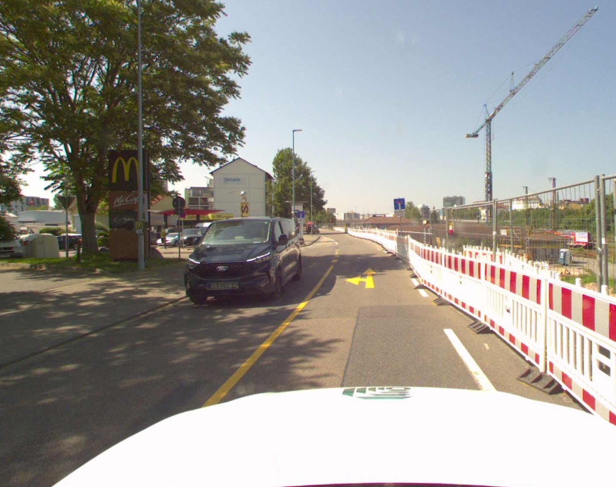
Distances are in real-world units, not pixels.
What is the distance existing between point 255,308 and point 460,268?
418 centimetres

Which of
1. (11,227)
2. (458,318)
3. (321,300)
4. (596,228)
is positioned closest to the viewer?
(596,228)

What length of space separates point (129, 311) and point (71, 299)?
212 cm

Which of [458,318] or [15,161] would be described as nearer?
[458,318]

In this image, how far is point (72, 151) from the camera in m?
18.6

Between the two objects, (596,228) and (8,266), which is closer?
(596,228)

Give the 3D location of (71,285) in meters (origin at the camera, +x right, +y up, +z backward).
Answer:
(-6.28, -1.11, -12.69)

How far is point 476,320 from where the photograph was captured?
19.8ft

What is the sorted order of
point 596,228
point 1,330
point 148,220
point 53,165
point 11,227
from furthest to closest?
1. point 11,227
2. point 53,165
3. point 148,220
4. point 1,330
5. point 596,228

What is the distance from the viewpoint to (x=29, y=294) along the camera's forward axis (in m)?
11.2

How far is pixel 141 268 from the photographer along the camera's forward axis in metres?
16.1

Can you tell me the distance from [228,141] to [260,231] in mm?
10003

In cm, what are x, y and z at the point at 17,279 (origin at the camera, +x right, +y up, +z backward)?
(-864, -104, -1441)

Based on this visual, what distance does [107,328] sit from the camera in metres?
7.78

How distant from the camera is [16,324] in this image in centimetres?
805

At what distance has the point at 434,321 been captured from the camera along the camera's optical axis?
6718mm

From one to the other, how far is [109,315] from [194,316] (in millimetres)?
1625

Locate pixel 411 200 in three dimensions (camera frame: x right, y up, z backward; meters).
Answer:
(5.60, 2.23, -21.53)

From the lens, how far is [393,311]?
7.57 meters

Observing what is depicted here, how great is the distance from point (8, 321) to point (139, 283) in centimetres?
470

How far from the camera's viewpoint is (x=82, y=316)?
865 cm

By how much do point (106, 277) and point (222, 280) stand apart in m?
6.56

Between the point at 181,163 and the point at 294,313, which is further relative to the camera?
the point at 181,163
